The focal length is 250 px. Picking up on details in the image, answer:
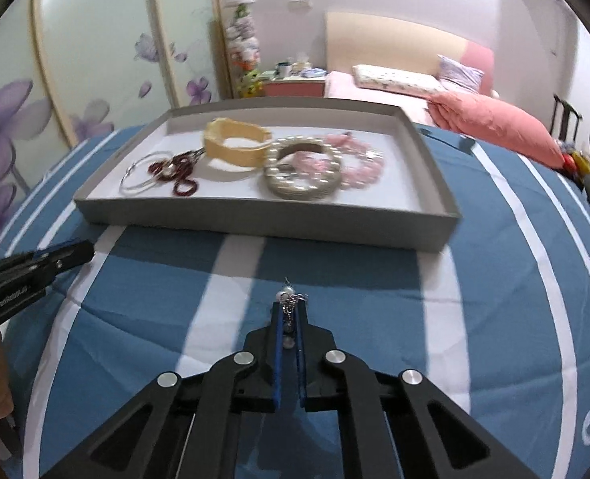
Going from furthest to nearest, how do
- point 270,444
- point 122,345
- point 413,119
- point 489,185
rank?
point 413,119 > point 489,185 > point 122,345 > point 270,444

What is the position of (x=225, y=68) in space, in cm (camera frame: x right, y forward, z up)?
(-60.8, 177.0, 154.6)

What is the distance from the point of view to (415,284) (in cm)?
13.8

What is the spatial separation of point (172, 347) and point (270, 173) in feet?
0.479

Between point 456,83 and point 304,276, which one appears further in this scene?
point 456,83

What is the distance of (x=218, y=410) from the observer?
0.160 ft

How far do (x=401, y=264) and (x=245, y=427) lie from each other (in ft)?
0.426

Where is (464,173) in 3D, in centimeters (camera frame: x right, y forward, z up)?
(18.7, 22.0, 7.4)

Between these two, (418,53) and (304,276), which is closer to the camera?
(304,276)

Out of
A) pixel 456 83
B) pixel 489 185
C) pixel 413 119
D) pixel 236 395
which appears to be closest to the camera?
pixel 236 395

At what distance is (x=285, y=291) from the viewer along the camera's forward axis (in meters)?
0.134

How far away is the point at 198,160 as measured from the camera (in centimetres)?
24.4

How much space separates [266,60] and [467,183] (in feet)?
7.105

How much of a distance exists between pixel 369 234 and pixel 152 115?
1.477 meters

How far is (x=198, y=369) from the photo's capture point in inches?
4.32

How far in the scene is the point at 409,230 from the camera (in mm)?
140

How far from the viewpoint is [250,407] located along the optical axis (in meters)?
0.060

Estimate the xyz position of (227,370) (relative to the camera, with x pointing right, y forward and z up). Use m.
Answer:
(-0.020, 0.065, -0.039)

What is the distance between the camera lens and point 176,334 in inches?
4.81

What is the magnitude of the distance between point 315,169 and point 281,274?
0.099 metres

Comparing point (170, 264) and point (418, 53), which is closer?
point (170, 264)

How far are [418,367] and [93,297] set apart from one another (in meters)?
0.220

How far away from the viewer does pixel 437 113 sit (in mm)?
1049
